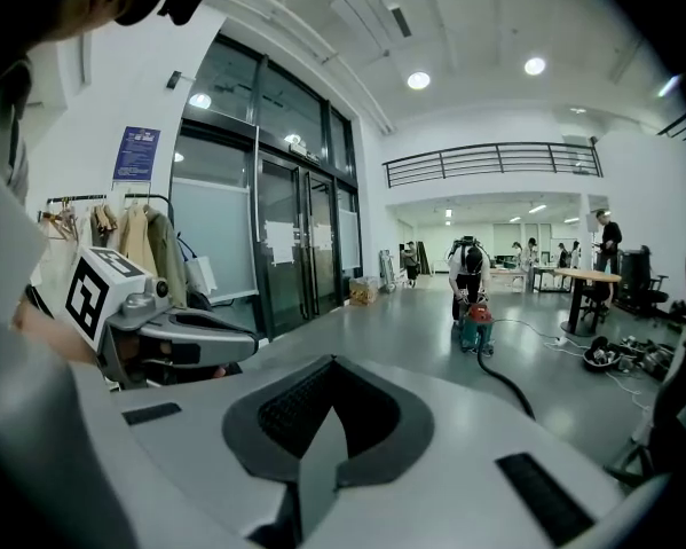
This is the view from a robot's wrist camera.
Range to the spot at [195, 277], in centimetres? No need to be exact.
Depth: 94 cm.
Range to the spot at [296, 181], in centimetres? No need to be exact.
Depth: 236 cm.
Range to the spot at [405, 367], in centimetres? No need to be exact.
Depth: 147 cm.
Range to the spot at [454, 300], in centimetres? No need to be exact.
Depth: 227 cm.
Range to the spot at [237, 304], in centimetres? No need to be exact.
Depth: 181 cm.
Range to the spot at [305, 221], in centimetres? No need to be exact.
Depth: 259 cm.
